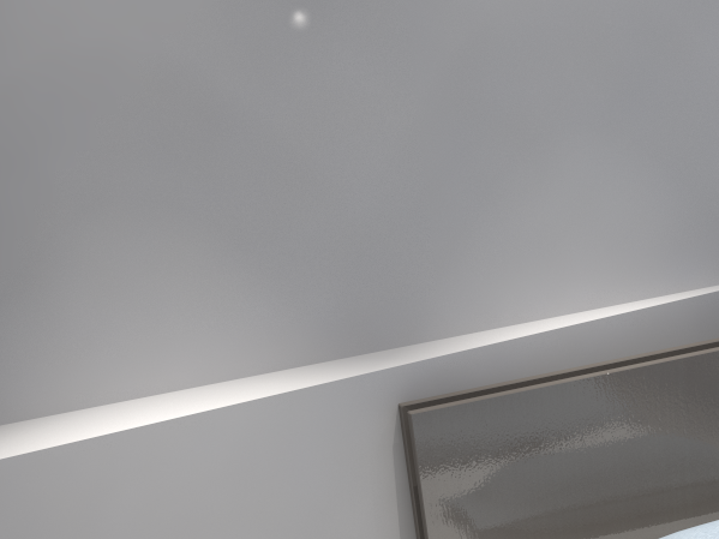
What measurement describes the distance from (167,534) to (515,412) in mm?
729

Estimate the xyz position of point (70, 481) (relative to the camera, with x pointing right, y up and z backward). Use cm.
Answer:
(-53, -39, -192)

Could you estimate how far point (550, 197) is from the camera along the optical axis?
2.34 metres

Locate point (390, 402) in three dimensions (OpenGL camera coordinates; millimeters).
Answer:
(63, -270, -2152)

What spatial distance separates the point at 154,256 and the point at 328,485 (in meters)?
0.58

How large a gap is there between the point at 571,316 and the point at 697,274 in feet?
1.07

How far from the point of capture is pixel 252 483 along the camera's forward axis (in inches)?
81.0

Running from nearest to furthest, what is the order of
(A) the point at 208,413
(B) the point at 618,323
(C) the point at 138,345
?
(A) the point at 208,413 → (C) the point at 138,345 → (B) the point at 618,323

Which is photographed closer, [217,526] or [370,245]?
[217,526]

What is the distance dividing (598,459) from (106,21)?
4.29 feet

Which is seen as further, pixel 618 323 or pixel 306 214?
pixel 618 323

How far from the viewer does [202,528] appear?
6.65 ft

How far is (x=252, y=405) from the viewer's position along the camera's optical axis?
2.04 m

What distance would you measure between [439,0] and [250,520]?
1.11 m

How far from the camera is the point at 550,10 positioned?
228cm

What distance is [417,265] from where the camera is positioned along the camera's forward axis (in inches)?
89.5

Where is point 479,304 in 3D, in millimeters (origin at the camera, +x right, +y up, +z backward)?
(259, -77, -2326)

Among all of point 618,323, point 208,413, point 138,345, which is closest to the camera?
point 208,413

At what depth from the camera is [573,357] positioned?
2305 mm

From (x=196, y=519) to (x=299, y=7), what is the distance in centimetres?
102

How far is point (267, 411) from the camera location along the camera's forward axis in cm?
205

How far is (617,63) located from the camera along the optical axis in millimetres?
2336

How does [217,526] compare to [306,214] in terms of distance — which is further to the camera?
[306,214]
